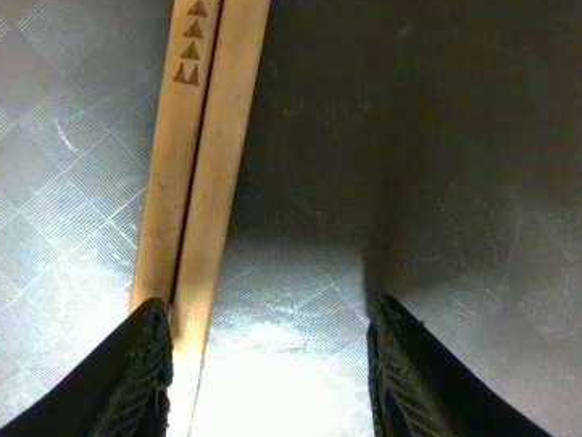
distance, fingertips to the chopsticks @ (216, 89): 0.046 metres
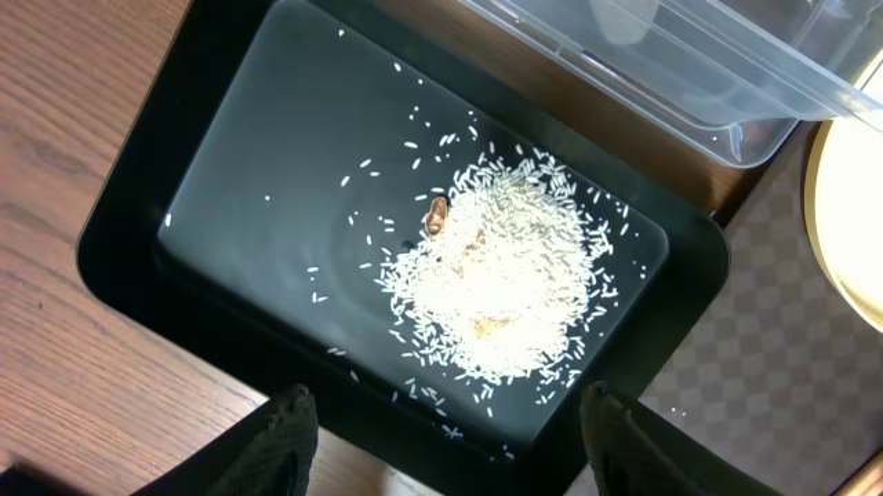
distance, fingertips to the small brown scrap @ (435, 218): 0.156 metres
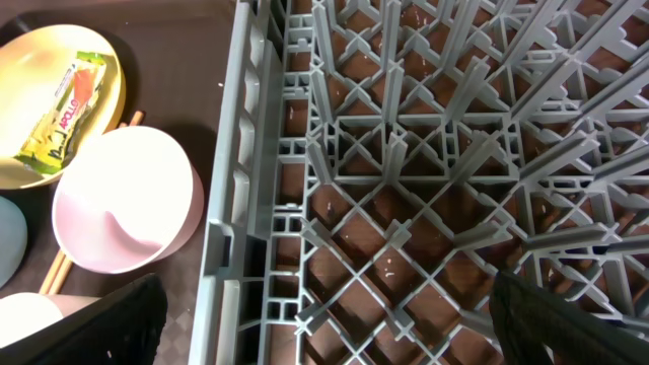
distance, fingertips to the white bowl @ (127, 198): 0.272 metres
